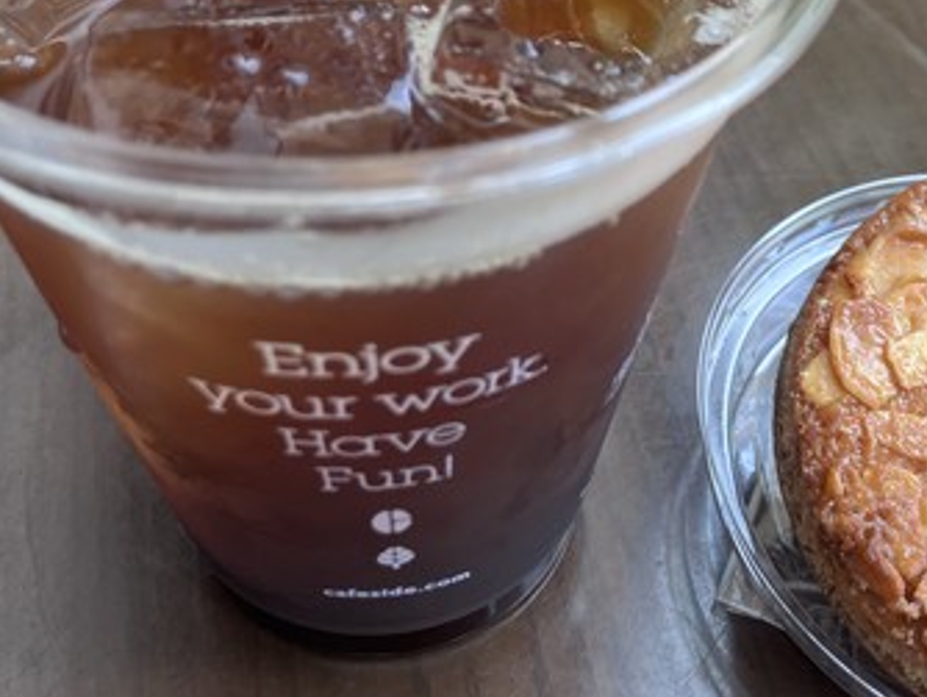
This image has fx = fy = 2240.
the ice cube @ [245, 79] range from camera (m): 0.202
the ice cube @ [245, 79] actual length (m): 0.032
